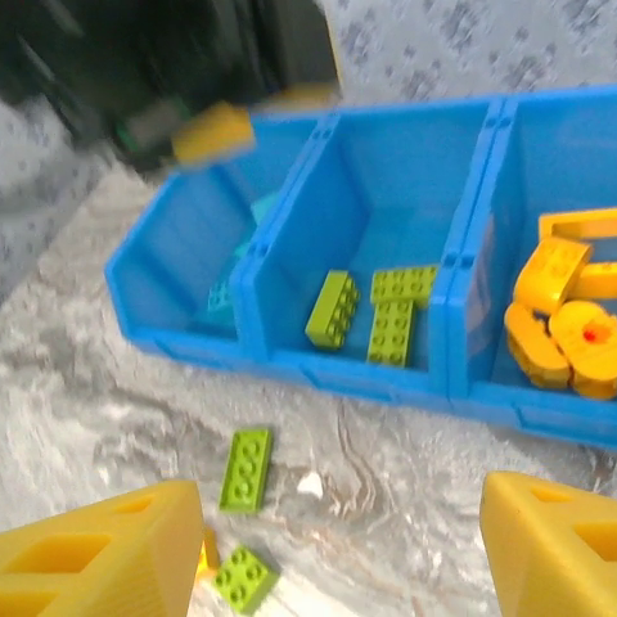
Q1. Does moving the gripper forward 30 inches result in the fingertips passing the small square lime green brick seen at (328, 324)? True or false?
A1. true

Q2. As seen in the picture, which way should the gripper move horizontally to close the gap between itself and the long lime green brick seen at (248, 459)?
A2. left

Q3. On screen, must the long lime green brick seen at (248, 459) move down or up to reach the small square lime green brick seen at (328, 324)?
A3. up

